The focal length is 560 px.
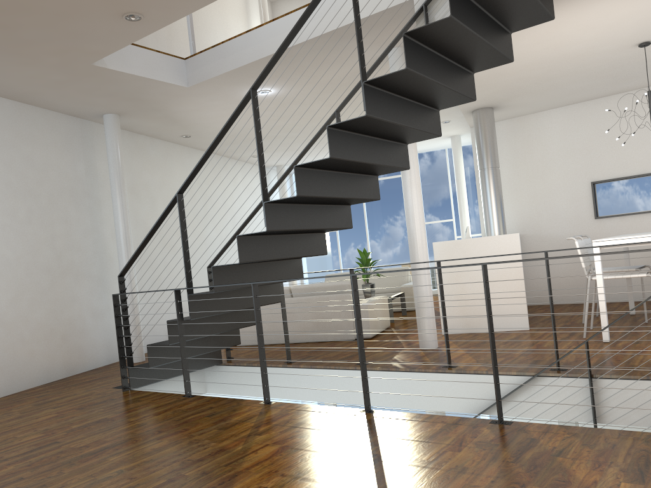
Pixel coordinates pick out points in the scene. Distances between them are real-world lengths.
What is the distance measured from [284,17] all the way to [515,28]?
1791 millimetres

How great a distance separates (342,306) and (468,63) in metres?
2.73

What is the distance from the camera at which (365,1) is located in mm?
3819

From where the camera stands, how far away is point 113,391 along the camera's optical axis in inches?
162

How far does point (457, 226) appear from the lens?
370 inches

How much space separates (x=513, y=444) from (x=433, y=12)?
2642 mm

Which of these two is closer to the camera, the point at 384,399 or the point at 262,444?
the point at 262,444

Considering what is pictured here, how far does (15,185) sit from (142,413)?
250 cm

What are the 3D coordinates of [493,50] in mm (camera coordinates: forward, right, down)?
(3050, 910, -1128)

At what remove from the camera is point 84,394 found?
4131mm

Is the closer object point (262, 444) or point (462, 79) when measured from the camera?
point (262, 444)

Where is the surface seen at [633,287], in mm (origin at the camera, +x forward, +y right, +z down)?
(5969, 3262, 305)

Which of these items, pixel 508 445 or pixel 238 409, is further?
pixel 238 409

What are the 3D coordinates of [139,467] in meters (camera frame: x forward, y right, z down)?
(2.40, -0.79, 0.89)

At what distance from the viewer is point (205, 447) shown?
2.58 m

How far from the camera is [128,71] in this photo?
4402 mm

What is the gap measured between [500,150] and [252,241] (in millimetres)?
4236

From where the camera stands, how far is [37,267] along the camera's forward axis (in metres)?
4.80

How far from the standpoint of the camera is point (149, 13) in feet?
11.3

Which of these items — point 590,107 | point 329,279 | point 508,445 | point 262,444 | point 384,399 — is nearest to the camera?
point 508,445

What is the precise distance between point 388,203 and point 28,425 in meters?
7.28

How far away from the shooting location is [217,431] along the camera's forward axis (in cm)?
281

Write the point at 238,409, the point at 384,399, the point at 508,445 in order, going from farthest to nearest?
1. the point at 384,399
2. the point at 238,409
3. the point at 508,445
